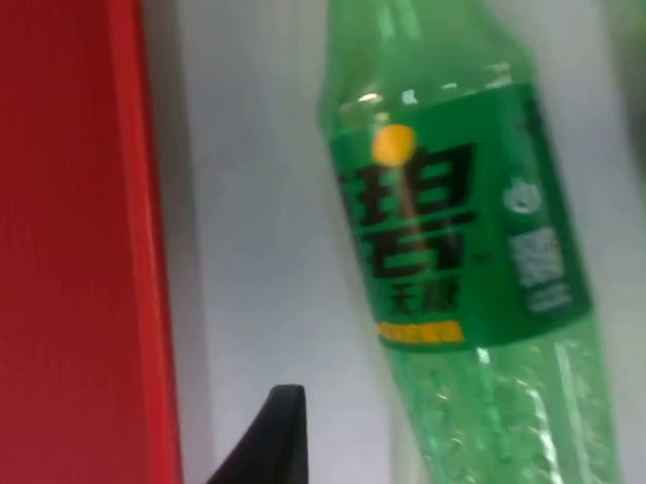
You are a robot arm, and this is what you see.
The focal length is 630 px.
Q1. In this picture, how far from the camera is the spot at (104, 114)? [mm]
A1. 189 mm

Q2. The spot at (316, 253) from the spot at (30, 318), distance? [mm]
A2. 88 mm

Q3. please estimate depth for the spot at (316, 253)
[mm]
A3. 205 mm

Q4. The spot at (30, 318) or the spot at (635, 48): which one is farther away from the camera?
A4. The spot at (635, 48)

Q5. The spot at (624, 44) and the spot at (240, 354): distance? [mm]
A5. 167 mm

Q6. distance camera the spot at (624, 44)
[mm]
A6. 220 mm

